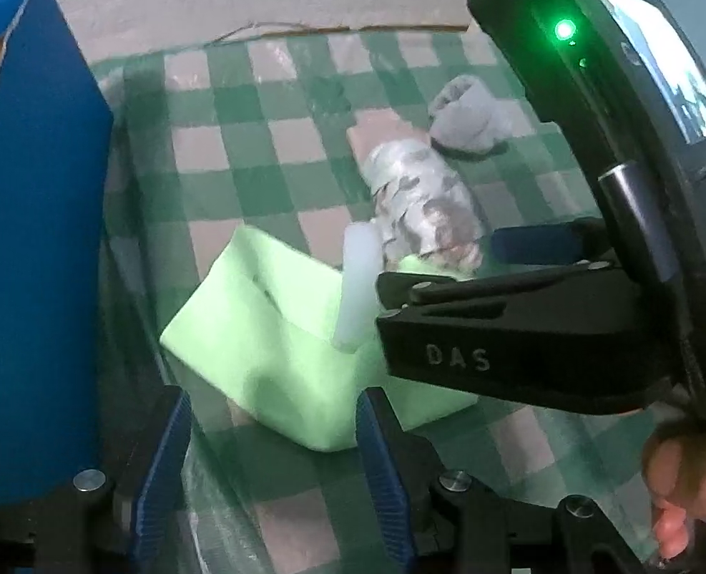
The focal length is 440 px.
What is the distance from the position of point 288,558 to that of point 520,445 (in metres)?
0.128

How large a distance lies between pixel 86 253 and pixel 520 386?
18.7cm

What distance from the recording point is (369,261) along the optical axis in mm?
222

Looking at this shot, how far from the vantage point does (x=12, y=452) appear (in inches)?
3.58

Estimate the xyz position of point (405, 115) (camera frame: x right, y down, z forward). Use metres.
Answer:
(0.040, -0.117, 0.288)

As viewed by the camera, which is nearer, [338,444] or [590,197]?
[338,444]

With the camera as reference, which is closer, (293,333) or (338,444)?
(338,444)

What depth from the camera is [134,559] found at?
0.189 feet

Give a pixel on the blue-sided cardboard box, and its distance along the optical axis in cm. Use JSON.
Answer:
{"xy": [23, 245], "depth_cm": 11.6}

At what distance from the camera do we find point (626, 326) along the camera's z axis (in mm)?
71

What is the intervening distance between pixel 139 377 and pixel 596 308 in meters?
0.178

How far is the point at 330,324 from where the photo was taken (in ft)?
0.699

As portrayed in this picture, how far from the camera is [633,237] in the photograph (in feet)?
0.239

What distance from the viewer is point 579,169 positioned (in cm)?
31.4

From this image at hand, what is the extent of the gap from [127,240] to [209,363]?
0.264ft

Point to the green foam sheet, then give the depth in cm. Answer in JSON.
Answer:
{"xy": [273, 345], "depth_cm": 19.2}

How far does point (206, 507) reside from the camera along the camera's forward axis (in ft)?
0.509

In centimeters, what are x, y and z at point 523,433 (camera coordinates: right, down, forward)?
(9.3, 7.6, 21.2)

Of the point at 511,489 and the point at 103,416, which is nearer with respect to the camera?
the point at 103,416
